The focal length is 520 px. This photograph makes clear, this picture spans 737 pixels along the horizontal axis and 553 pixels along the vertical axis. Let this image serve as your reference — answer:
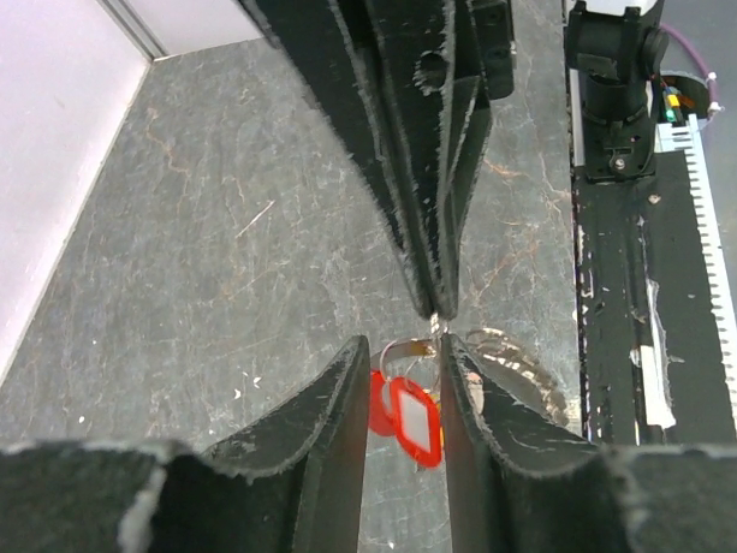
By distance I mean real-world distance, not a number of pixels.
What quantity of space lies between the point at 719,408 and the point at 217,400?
0.48 metres

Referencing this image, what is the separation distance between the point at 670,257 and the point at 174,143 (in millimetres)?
698

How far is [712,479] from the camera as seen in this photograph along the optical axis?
0.03 m

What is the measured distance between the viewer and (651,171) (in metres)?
0.51

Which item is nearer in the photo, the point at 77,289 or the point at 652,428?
the point at 652,428

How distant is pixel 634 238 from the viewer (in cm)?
49.3

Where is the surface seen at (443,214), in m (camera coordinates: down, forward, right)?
(-0.018, 0.153, 0.022)

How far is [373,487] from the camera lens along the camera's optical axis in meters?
0.47

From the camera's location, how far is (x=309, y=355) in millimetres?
557

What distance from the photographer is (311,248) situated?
0.63 m

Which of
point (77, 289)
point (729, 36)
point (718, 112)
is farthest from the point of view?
point (77, 289)

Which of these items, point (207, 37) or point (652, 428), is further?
point (207, 37)

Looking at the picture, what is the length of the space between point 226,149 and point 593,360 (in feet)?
1.88

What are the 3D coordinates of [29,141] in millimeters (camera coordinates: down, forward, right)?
(-192, 773, -479)

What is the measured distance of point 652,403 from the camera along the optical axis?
1.374 feet

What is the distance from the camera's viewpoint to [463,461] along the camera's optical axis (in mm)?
87

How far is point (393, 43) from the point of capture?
125 millimetres

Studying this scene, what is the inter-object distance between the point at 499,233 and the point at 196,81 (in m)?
0.60

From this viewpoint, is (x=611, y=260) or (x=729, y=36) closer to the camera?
(x=611, y=260)

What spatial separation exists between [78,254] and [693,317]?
773mm

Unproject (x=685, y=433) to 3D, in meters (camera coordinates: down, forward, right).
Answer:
(0.127, 0.398, 0.257)

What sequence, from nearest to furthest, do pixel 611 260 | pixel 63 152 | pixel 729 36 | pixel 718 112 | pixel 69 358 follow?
pixel 611 260 < pixel 718 112 < pixel 729 36 < pixel 69 358 < pixel 63 152

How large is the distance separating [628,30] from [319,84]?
41.9 centimetres
